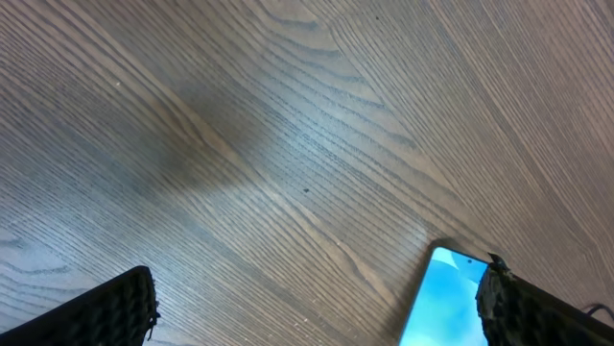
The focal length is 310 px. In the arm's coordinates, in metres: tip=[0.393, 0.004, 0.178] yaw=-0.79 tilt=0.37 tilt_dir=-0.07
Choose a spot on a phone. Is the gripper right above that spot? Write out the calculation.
Phone: at (444, 322)
Spot straight below the gripper: (247, 167)
Offset right in the picture ≈ 0.214 m
Offset up in the picture ≈ -0.186 m
Picture right, in the arm's axes = (cos(yaw), sin(yaw)) = (cos(-0.79), sin(-0.79)) = (0.704, -0.710)
Picture up, in the arm's axes = (-sin(yaw), cos(yaw)) = (0.710, 0.704)
Move = offset right * picture right + offset up * picture up = 0.214 * (0.704, -0.710) + (-0.186) * (0.710, 0.704) = (0.019, -0.283) m
Target = tip + move = (0.393, 0.004) + (0.019, -0.283) = (0.412, -0.279) m
Distance to move = sqrt(0.019^2 + (-0.283)^2) = 0.284 m
Lined up (within 0.02 m)? 0.284 >= 0.02, so no
